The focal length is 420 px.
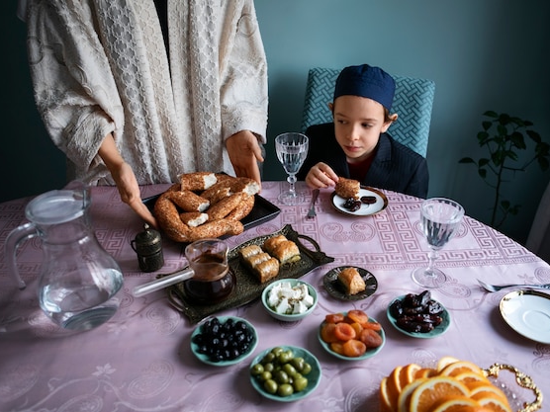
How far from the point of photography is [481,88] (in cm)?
217

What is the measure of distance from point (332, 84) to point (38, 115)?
1.52 metres

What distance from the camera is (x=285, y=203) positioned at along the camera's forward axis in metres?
1.47

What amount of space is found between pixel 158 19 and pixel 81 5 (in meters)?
0.25

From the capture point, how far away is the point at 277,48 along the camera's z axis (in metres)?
2.12

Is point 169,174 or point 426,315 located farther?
point 169,174

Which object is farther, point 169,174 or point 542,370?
point 169,174

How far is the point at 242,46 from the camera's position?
164 centimetres

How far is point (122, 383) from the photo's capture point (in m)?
0.84

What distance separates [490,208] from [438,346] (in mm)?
1867

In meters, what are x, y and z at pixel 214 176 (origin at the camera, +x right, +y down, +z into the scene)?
(-0.22, -0.11, 1.50)

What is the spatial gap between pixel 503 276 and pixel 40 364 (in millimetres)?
1135

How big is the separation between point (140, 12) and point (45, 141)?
1221mm

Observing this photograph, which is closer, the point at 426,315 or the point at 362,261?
the point at 426,315

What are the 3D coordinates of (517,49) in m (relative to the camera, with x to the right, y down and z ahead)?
(1.20, -0.77, 2.06)

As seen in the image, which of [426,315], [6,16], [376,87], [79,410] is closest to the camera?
[79,410]

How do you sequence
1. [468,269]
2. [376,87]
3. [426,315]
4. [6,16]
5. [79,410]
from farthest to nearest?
[6,16]
[376,87]
[468,269]
[426,315]
[79,410]

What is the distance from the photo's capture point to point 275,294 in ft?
3.35

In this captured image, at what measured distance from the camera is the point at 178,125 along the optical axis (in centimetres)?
160

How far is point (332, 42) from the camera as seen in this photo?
2.10 metres

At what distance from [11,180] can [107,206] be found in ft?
4.45

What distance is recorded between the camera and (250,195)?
142 cm

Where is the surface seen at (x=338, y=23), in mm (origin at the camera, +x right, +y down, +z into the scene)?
(312, -895, 2050)
